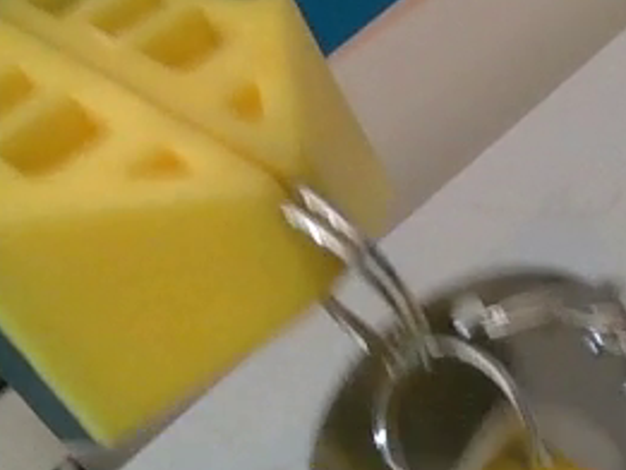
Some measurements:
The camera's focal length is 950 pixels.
Query: At what distance from the camera does the point at 255,317 appear? Answer in m. A rough figure will do.
Result: around 0.10 m
Query: Quick one: the point at 569,152 or the point at 461,169, which is farther out from the camera?
Result: the point at 461,169
Query: Tell me the distance from the camera to the point at 99,205. Answer in m. A rough figure will do.
Result: around 0.10 m
Query: Need to know if the point at 111,428 is further from the camera than the point at 8,428.
Result: no
Query: What's the distance from my viewpoint to the point at 387,99? Answer in m. A rough figure will do.
Result: around 0.82 m
